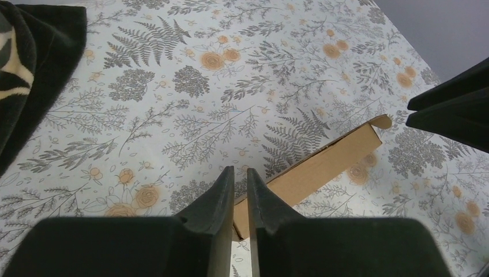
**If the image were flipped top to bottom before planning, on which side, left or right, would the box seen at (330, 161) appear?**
Right.

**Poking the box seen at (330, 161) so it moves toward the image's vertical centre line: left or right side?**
Right.

